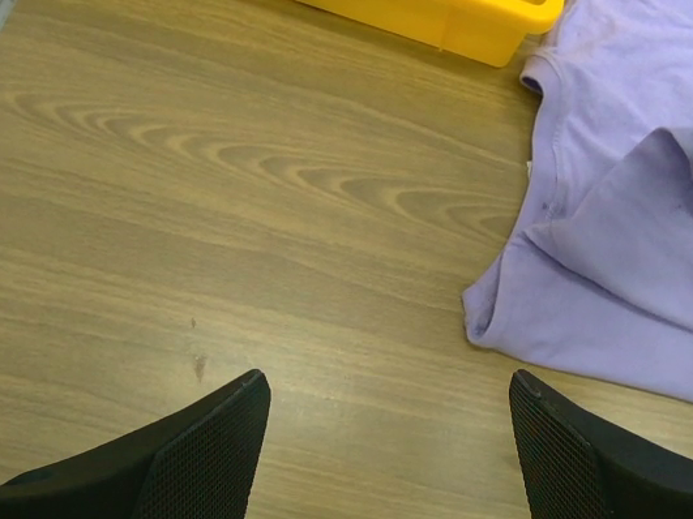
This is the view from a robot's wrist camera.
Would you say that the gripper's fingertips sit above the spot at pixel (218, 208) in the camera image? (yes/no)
No
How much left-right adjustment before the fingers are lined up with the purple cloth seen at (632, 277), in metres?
0.155 metres to the right
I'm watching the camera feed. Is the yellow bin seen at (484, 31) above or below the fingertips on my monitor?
Above
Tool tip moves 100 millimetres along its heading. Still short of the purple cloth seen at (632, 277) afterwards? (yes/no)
Yes
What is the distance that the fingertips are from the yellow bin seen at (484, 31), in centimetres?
Around 27.9 centimetres
